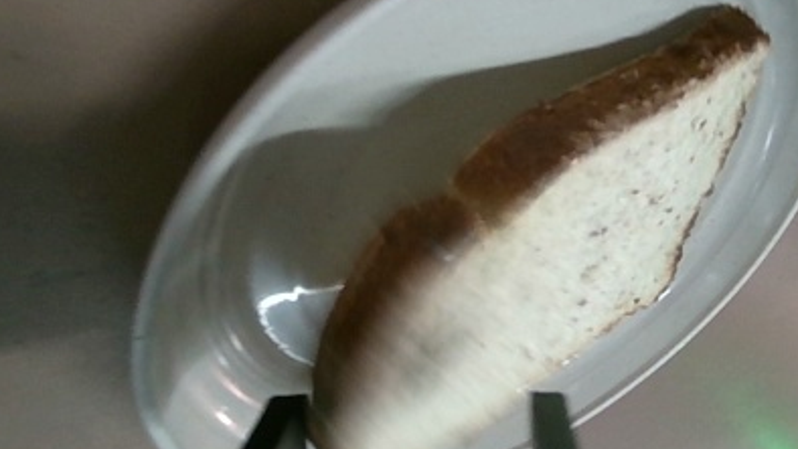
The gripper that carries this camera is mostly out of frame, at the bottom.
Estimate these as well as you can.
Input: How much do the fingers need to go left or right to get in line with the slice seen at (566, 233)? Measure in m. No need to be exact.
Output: Best guess: 0.03 meters to the right.
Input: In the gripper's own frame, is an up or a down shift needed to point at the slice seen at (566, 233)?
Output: Go up.
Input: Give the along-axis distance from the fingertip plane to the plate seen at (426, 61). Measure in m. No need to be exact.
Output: 0.01 meters or so.
